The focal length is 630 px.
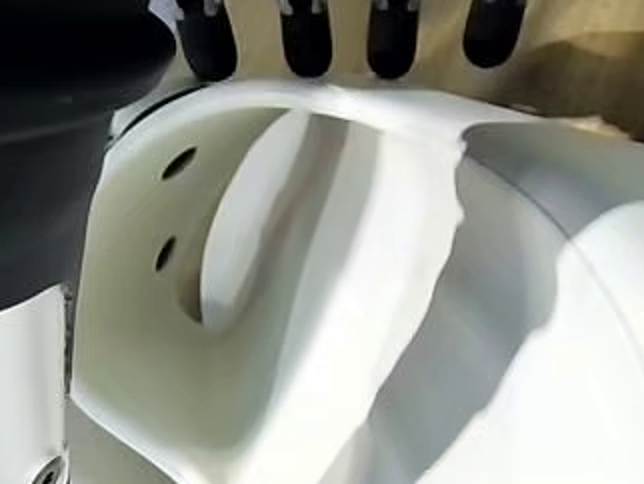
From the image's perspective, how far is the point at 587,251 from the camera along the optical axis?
98 millimetres

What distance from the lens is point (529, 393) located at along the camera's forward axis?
0.128 meters

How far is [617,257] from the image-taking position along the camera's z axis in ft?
0.316

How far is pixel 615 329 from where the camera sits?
0.106 metres

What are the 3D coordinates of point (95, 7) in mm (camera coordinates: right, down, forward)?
(-20, -21, 55)

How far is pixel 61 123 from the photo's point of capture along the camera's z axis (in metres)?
0.058

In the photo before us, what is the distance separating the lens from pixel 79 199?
0.068 metres

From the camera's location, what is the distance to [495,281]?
0.424 feet

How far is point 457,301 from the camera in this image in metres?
0.143

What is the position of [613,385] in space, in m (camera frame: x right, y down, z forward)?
(0.051, 0.025, 0.111)

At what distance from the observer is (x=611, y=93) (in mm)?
170

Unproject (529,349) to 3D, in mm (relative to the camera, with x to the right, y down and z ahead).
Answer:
(41, 21, 126)
